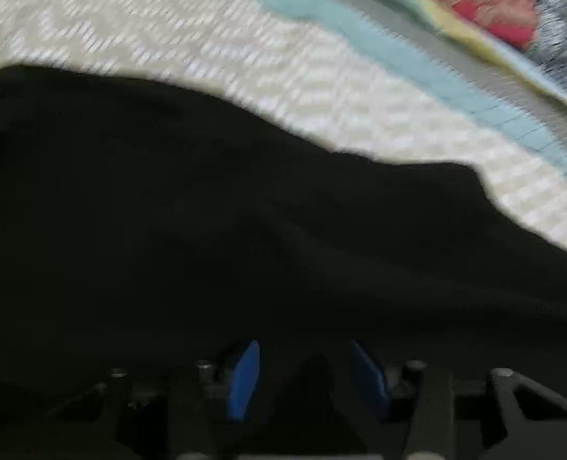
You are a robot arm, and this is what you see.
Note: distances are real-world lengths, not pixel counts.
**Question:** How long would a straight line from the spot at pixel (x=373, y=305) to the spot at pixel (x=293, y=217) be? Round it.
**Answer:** Just about 2 inches.

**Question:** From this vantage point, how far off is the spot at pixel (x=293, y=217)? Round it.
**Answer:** It's about 7 inches away.

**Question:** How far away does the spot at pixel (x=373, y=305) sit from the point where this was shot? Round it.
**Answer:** Somewhere near 7 inches.

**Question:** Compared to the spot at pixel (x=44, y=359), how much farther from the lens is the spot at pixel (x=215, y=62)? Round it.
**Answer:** By about 5 inches.

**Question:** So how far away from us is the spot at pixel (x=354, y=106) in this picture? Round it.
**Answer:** About 11 inches from the camera.

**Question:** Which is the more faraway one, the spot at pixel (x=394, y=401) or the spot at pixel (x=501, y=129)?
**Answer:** The spot at pixel (x=501, y=129) is farther.

